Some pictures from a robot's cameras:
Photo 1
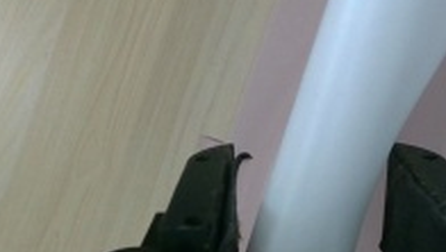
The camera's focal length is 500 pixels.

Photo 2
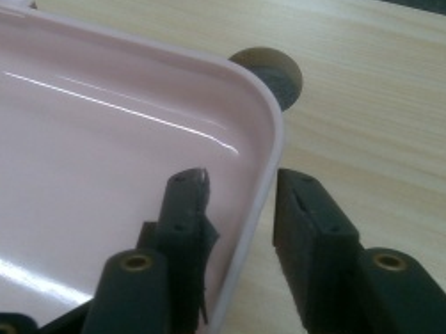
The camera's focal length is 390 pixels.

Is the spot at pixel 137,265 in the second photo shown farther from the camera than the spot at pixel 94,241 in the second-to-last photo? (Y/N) N
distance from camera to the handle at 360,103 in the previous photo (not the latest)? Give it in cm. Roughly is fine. 8 cm
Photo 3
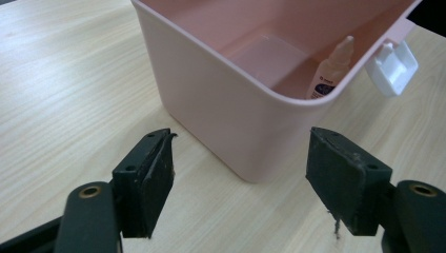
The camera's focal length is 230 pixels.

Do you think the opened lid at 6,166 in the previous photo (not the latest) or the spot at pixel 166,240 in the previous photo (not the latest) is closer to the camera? The spot at pixel 166,240 in the previous photo (not the latest)
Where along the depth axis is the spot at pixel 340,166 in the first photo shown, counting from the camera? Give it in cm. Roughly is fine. 9 cm
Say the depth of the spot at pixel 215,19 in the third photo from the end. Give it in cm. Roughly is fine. 31 cm
